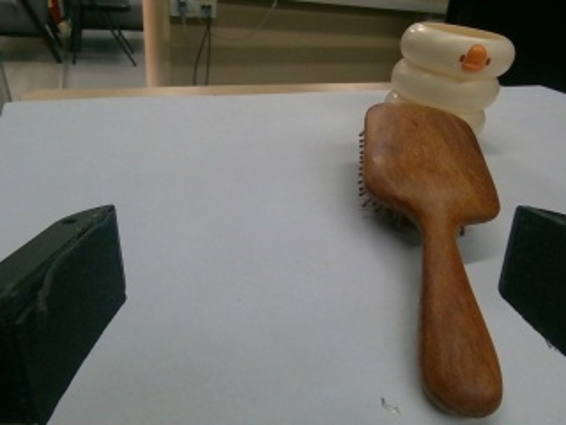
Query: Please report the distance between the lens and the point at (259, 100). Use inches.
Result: 17.1
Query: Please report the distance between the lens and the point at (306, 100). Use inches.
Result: 17.9
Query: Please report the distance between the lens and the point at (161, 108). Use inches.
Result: 14.9
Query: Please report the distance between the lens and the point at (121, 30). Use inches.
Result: 131.6
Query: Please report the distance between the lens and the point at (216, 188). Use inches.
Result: 10.5
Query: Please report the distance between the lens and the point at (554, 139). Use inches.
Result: 17.8
